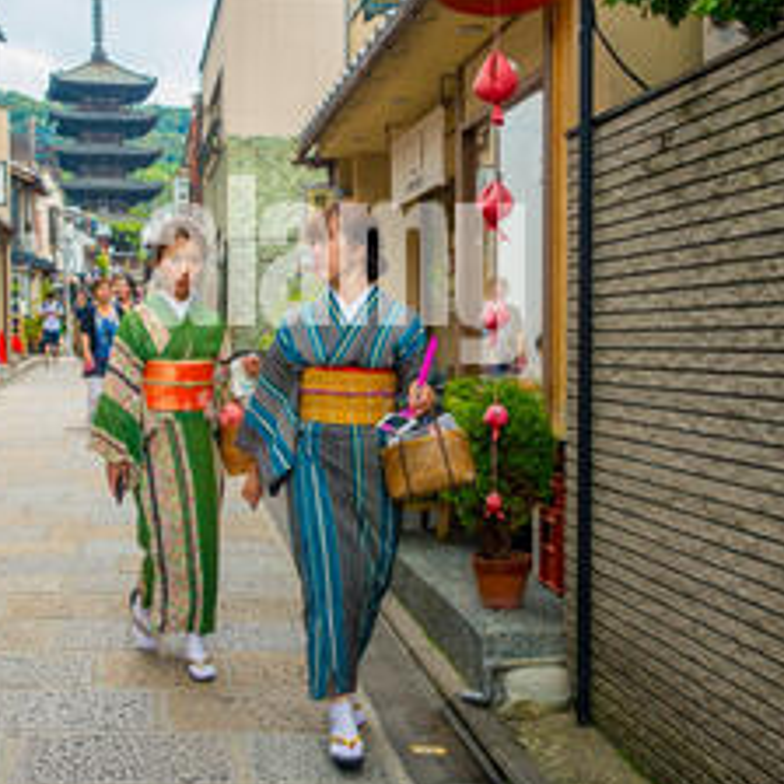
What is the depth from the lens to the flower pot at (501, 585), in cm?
553.9
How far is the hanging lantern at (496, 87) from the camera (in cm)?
585.2
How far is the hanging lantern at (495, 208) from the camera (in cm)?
591.8
